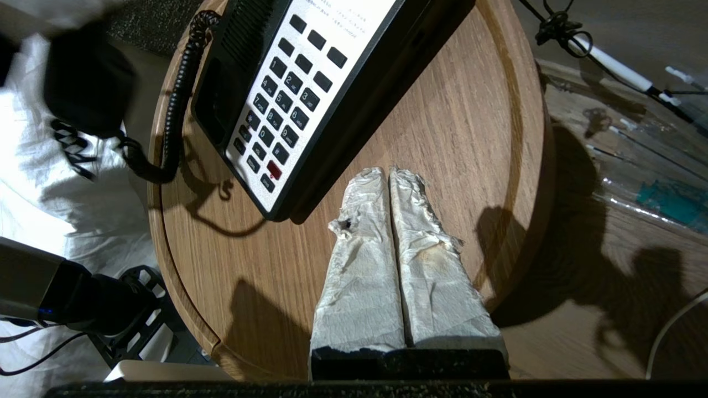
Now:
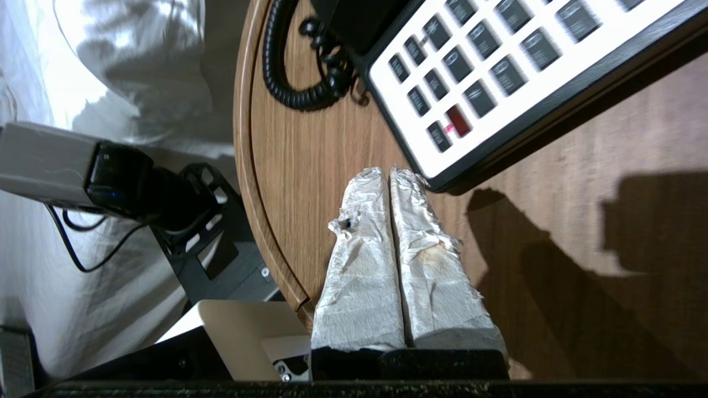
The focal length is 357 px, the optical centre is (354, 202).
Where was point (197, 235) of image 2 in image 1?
[137, 334]
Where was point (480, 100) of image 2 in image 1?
[281, 154]
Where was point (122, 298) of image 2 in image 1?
out of view
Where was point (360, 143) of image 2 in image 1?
[237, 205]
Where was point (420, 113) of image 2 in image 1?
[255, 171]
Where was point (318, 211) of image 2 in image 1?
[218, 265]
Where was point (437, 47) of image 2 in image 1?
[255, 129]
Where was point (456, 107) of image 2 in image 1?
[271, 162]
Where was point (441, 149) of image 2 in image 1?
[270, 192]
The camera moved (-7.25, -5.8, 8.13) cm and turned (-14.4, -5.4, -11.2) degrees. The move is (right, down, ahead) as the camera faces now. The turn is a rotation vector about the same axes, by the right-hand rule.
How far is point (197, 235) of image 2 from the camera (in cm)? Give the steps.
Match in image 1: (137, 334)
Lens distortion: small
Without the rotation = (137, 334) rotated by (14.4, 5.4, 11.2) degrees = (178, 199)
Shift in y = 199 - 235 = -36 px
Pixels from centre = 199 - 202 = -3 px
Depth = (focal length * move down - pixels from centre * move ahead) / shift = (357 * (-5.8) - (-3) * 8.13) / (-36) = (-2070.6 - (-24.39)) / (-36) = -2046.21 / (-36) = 56.8 cm
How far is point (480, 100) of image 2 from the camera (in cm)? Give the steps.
Match in image 1: (281, 154)
Lens distortion: small
Without the rotation = (281, 154) rotated by (14.4, 5.4, 11.2) degrees = (332, 48)
Shift in x = 332 - 480 = -148 px
Pixels from centre = 332 - 354 = -22 px
Depth = (focal length * move right - pixels from centre * move ahead) / shift = (357 * (-7.25) - (-22) * 8.13) / (-148) = (-2588.25 - (-178.86)) / (-148) = -2409.39 / (-148) = 16.3 cm
